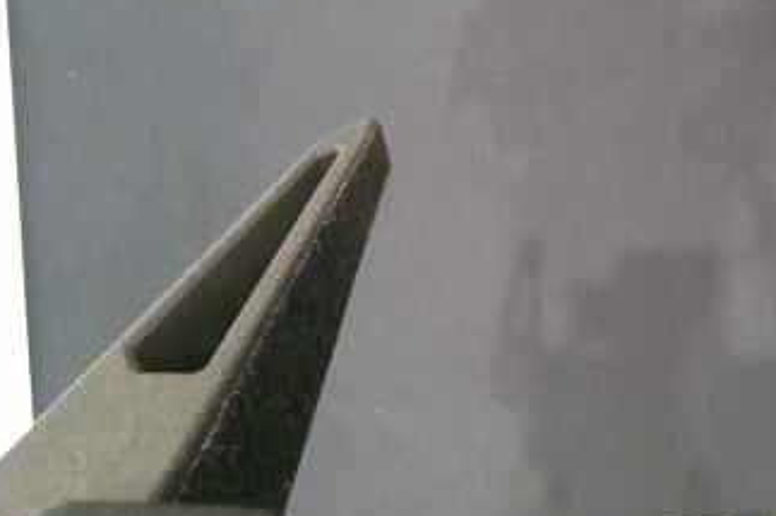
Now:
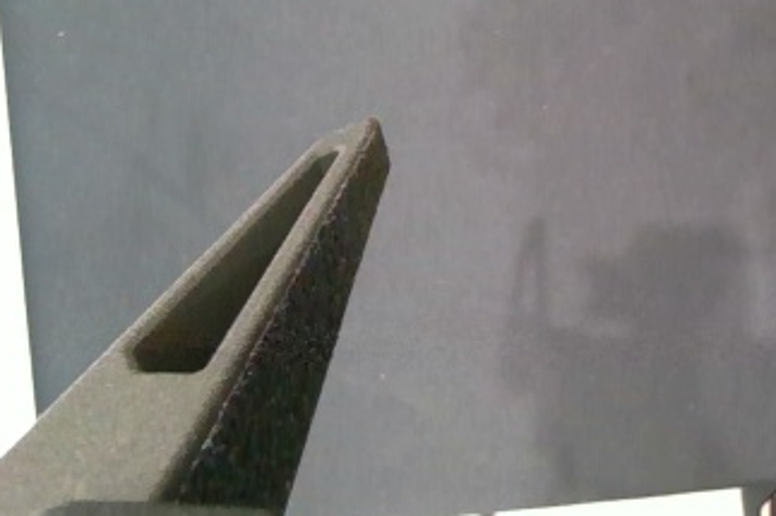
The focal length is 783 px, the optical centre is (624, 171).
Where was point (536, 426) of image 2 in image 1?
[529, 460]
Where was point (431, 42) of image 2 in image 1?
[431, 87]
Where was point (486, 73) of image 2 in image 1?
[484, 117]
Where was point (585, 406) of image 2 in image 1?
[576, 441]
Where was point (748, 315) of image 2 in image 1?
[734, 353]
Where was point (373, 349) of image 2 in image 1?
[371, 384]
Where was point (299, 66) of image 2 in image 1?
[303, 108]
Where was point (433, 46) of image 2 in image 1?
[434, 91]
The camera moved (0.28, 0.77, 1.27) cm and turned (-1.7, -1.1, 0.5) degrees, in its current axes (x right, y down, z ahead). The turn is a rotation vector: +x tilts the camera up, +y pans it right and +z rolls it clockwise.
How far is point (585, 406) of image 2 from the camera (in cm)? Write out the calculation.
Match in image 1: (576, 441)
Lens distortion: small
With the camera's turn undone = (576, 441) rotated by (1.7, 1.1, -0.5) degrees = (594, 415)
Disparity in x = 594 - 585 = 9 px, too small to triangulate
Estimated depth ≈ 29.5 cm
